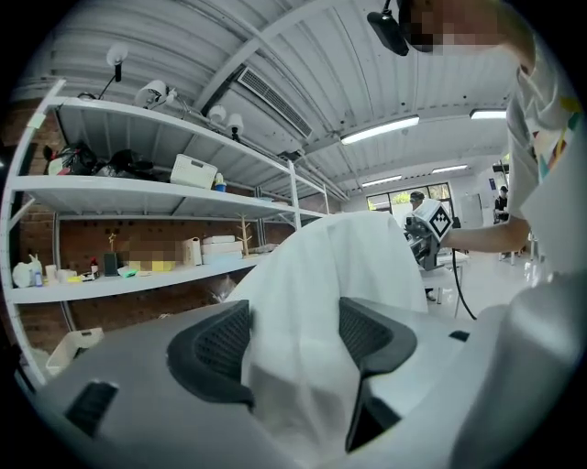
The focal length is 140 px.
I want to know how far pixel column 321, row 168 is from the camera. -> I'd say 3.31 m.
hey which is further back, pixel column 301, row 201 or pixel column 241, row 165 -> Pixel column 301, row 201, I'd say.
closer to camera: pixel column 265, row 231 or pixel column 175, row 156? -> Pixel column 175, row 156 is the nearer one.
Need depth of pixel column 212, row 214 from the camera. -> Its depth is about 1.15 m.
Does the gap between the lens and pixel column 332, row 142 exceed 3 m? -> No
